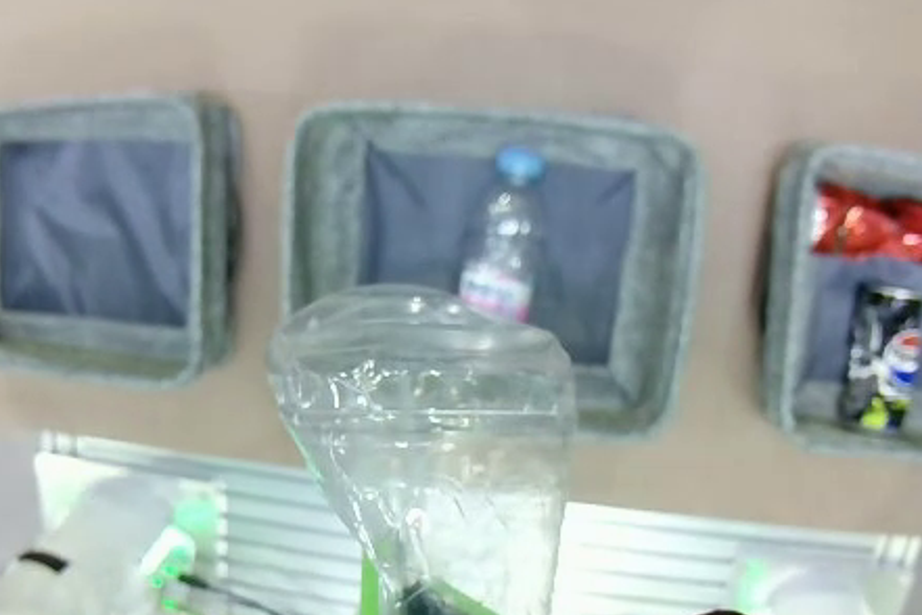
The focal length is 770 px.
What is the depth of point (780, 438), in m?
0.59
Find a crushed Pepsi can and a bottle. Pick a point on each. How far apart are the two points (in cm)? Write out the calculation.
Crushed Pepsi can: at (885, 342), depth ≈ 50.5 cm
Bottle: at (494, 279), depth ≈ 53.8 cm
Gap across the image ≈ 31.3 cm
Depth gap = 53.8 - 50.5 = 3.3 cm
Straight-line distance = √(gap across the image² + depth gap²) = √(31.3² + 3.3²) = 31.5 cm
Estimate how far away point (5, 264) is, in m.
0.66
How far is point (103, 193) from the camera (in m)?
0.62
